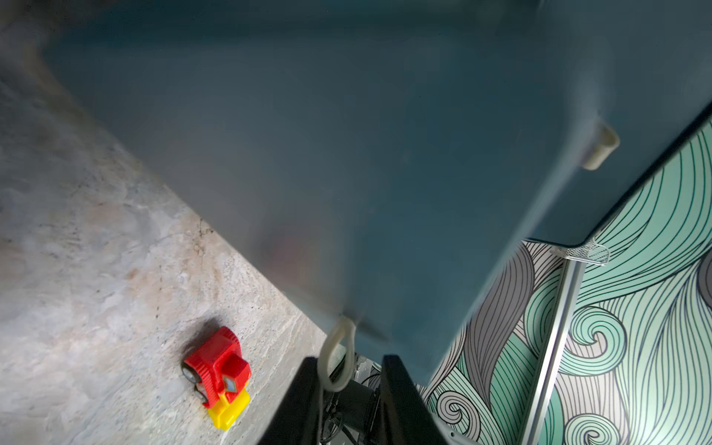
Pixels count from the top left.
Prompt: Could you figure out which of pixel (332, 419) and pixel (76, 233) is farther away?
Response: pixel (332, 419)

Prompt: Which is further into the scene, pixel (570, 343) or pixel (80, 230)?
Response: pixel (570, 343)

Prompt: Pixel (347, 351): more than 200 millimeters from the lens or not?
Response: no

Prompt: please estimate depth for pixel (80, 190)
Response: roughly 96 millimeters

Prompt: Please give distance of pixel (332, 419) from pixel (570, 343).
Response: roughly 573 millimeters

